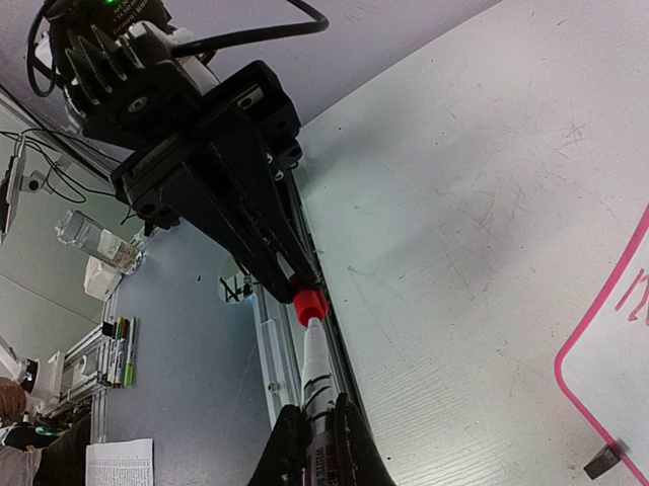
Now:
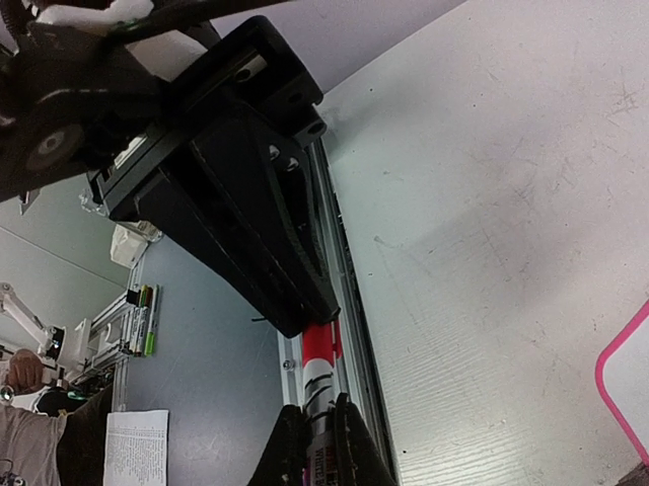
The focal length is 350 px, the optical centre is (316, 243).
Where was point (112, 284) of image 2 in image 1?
[82, 318]
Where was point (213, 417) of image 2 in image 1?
[200, 442]
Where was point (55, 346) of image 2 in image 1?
[28, 379]
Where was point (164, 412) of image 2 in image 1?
[148, 441]
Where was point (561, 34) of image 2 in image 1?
[516, 74]
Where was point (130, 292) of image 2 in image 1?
[105, 324]
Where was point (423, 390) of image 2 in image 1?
[401, 401]
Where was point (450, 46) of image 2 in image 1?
[414, 86]
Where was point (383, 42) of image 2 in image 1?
[351, 82]
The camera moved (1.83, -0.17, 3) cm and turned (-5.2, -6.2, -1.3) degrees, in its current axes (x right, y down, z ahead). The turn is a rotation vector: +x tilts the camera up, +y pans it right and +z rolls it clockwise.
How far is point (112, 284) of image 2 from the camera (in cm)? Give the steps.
In image 1: (82, 318)
Lens distortion: too large to triangulate
Depth: about 166.7 cm
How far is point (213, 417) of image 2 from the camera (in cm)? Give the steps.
In image 1: (200, 442)
Lens distortion: too large to triangulate
Depth: about 39.3 cm
